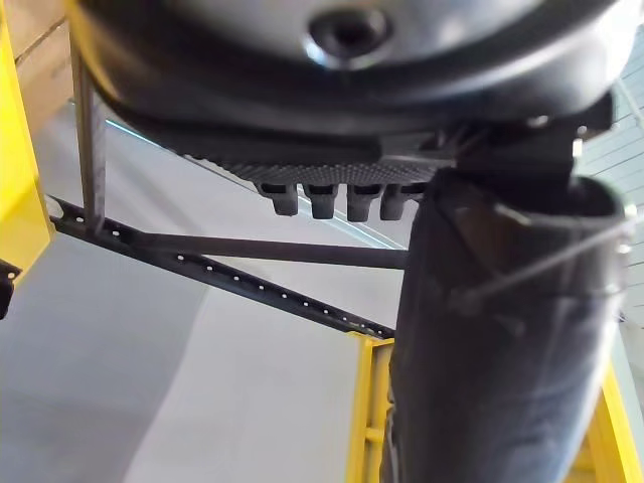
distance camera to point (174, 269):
60.4 cm
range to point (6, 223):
36.0 cm
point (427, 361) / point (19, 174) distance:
48.8 cm
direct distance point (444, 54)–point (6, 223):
52.7 cm
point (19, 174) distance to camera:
33.9 cm
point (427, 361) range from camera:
6.3 cm
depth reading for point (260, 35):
4.2 cm
